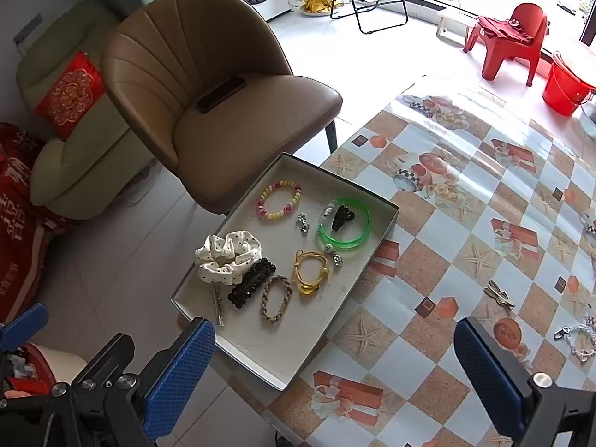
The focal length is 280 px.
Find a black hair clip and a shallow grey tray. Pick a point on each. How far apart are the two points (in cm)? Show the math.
Black hair clip: at (262, 269), depth ≈ 39.0 cm
Shallow grey tray: at (272, 350), depth ≈ 35.0 cm
Difference in the image plane ≈ 10.7 cm
Depth difference = 39.0 - 35.0 = 4.0 cm
Straight-line distance = √(difference in the image plane² + depth difference²) = √(10.7² + 4.0²) = 11.4 cm
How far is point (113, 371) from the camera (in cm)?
10.2
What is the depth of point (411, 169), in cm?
44.9
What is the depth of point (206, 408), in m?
0.812
